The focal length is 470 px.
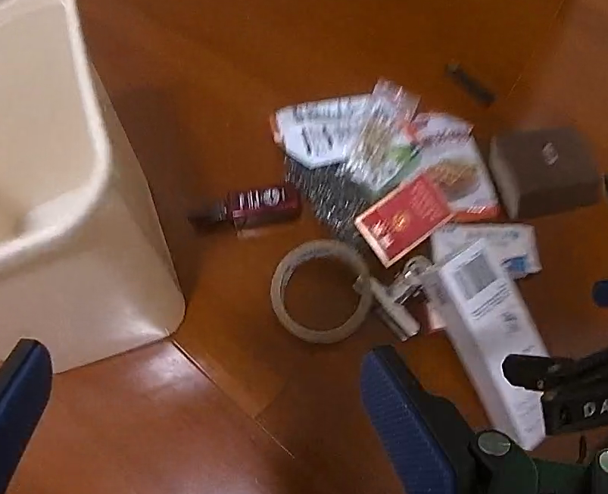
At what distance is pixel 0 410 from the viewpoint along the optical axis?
3.01 inches

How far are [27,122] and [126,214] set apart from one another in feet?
0.680

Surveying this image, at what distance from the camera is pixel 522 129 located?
52.1 centimetres

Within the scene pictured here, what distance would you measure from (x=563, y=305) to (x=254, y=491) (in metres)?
0.352

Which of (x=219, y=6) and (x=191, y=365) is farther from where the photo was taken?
(x=219, y=6)

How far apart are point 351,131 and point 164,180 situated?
206 millimetres

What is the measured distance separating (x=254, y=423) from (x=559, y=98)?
1.812ft

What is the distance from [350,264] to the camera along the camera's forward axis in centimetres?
43.1

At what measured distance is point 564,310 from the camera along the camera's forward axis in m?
0.432

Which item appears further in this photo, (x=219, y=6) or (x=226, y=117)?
(x=219, y=6)

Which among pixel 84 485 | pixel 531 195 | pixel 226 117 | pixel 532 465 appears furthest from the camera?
pixel 226 117

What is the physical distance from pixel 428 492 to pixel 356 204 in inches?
14.42

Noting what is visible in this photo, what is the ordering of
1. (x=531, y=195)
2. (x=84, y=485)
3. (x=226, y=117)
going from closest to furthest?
(x=84, y=485), (x=531, y=195), (x=226, y=117)

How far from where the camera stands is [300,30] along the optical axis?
584 millimetres

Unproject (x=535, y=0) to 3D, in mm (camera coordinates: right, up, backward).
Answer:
(417, 395, -637)

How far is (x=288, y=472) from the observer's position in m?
0.370

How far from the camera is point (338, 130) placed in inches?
18.36

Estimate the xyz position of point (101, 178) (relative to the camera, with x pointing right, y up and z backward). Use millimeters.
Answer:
(-90, 31, -192)

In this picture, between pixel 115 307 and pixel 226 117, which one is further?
pixel 226 117

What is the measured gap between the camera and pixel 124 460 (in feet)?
1.197

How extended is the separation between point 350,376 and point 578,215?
1.062ft

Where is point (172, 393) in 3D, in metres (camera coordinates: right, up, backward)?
(-0.114, -0.134, -0.393)

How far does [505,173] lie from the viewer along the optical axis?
45.9 cm
